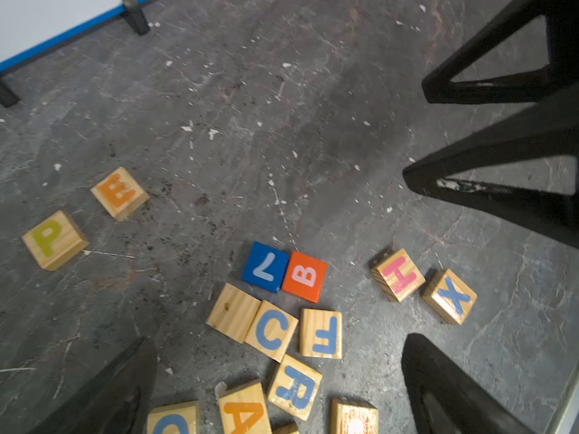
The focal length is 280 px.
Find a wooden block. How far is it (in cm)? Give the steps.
Location: (56, 240)
Edges: (42, 222), (68, 260)
Apparent span = √((68 - 42)² + (260 - 222)²) = 46 px
Real span ≈ 3.3 cm
Depth = focal length · real span / apparent span = 280 · 3.3 / 46 = 20.1 cm
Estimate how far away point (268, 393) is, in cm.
19.1
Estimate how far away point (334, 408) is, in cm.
19.5
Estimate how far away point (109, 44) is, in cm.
28.5
